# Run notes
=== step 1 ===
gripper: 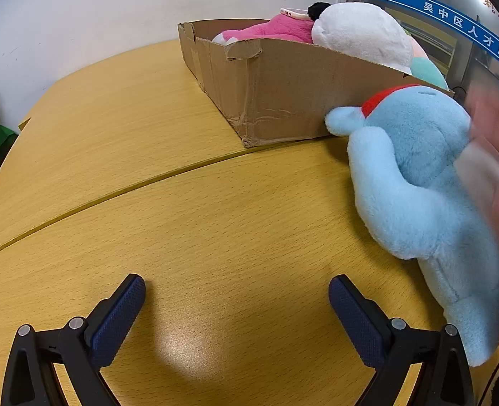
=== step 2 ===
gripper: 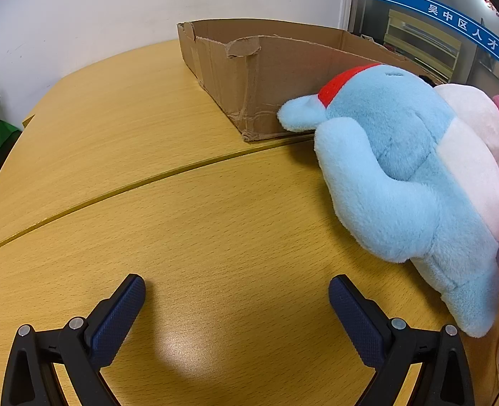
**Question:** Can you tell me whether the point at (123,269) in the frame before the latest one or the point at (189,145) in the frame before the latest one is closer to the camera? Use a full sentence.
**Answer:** That's the point at (123,269) in the frame before the latest one.

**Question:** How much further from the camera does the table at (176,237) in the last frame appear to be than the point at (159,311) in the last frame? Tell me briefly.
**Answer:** 1.1 inches more distance.

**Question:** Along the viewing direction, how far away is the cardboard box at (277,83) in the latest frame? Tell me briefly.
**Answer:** Close to 5.4 inches.

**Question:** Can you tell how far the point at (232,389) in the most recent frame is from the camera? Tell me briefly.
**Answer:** It's 3.2 inches away.

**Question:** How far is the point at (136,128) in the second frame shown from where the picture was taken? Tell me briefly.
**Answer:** Maybe 7.6 inches.

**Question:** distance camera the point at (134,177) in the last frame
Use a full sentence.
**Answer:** The point at (134,177) in the last frame sits about 6.1 inches away.

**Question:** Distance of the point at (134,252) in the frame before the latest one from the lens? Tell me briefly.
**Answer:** Estimated at 5.2 inches.

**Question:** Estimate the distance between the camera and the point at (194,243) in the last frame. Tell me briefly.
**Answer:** It's 5.2 inches away.

